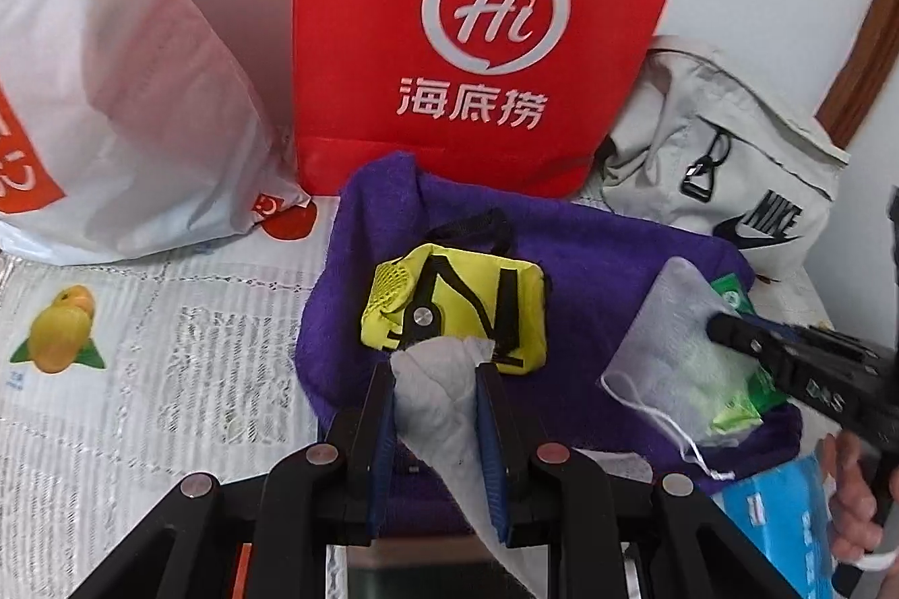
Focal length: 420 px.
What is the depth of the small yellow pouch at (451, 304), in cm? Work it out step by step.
True size ≈ 10.2 cm
Edges: (370, 289), (546, 323)
Apparent size = √((546 − 370)² + (323 − 289)²) = 179 px
Distance from the camera = focal length × true size ÷ apparent size = 420 × 10.2 ÷ 179 = 23.9 cm
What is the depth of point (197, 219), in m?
0.221
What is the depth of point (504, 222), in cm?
25.0
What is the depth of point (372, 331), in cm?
21.8
